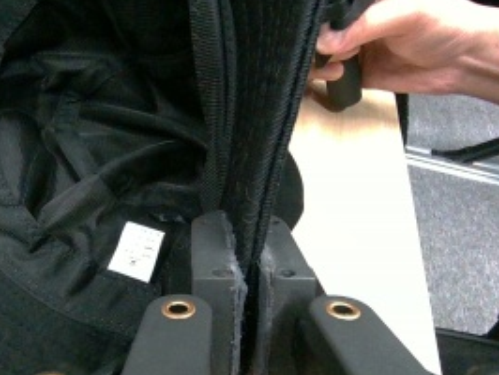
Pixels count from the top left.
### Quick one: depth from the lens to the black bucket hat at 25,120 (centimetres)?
Around 24 centimetres.

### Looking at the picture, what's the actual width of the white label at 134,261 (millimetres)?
It measures about 21 millimetres.

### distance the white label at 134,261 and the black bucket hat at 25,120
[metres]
Looks like 0.11 metres.

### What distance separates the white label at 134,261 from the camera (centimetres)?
It's 21 centimetres away.

